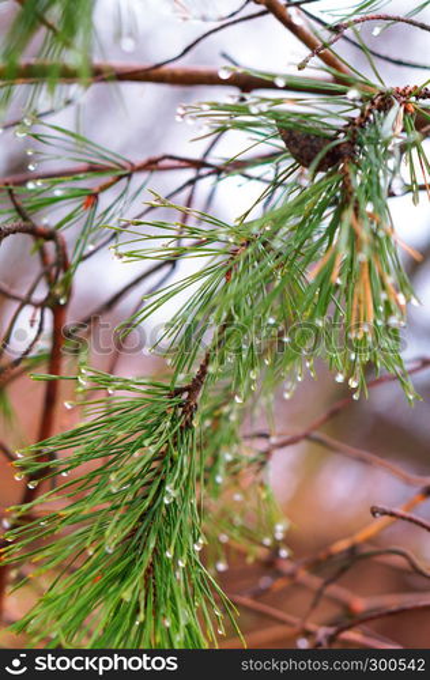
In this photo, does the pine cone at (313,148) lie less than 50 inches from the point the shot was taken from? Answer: yes
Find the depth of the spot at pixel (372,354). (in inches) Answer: around 24.8 inches
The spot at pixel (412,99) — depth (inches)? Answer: around 23.9 inches
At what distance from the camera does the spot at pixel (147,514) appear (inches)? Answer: around 24.4 inches
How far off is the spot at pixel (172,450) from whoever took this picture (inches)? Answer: around 24.6 inches
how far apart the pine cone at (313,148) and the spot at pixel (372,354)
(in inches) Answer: around 5.2 inches
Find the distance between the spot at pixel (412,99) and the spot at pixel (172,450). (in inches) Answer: around 10.0 inches
